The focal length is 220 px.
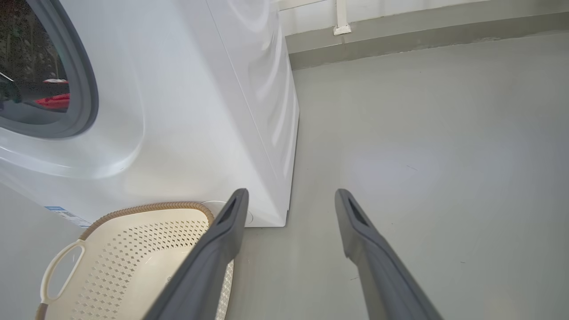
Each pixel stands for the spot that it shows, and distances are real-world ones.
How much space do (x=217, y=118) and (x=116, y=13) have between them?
0.387 ft

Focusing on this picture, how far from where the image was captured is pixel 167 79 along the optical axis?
0.207 m

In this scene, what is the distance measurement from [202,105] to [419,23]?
3.034 feet

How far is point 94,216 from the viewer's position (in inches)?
18.68

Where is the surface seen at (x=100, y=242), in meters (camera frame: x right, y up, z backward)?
(-0.358, -0.164, -0.397)

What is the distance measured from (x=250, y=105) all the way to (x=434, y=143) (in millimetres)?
435

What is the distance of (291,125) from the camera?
1.796 feet

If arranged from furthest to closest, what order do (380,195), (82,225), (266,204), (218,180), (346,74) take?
(346,74)
(82,225)
(380,195)
(266,204)
(218,180)

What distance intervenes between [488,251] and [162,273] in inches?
22.87

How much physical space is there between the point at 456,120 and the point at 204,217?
60.4 cm

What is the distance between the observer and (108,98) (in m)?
0.252

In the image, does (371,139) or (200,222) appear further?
(371,139)

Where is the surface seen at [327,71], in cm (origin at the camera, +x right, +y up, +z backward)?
(15.1, 32.0, -81.6)

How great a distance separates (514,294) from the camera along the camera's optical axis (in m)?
0.285

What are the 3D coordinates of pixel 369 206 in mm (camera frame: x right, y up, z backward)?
(162, -98, -429)

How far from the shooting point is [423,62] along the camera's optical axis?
0.715m

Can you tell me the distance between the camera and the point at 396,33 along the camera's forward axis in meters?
0.786

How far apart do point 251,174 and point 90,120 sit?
0.749 feet

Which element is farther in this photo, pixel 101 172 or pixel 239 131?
pixel 101 172

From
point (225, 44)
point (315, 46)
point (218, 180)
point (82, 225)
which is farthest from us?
point (315, 46)

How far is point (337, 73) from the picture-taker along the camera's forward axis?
2.595ft

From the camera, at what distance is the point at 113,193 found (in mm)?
387

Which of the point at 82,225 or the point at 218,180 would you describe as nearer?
the point at 218,180
